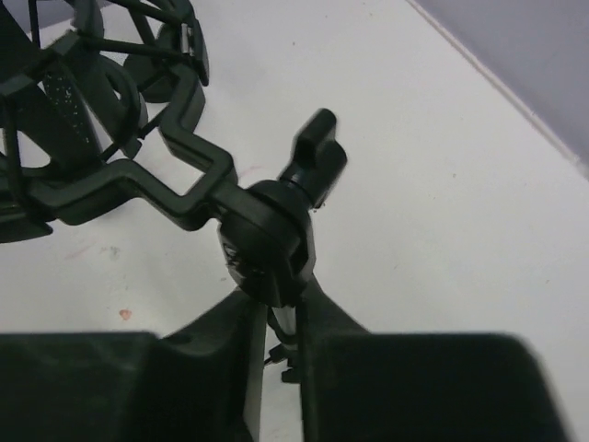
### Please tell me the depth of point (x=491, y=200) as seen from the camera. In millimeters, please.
Maybe 425mm.

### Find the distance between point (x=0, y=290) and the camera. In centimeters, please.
Close to 38.7cm.

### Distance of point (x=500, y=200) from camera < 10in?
No.

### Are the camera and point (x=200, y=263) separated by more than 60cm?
No.

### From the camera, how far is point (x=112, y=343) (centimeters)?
About 3.4cm.

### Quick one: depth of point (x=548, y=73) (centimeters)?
I'd estimate 44.4cm.

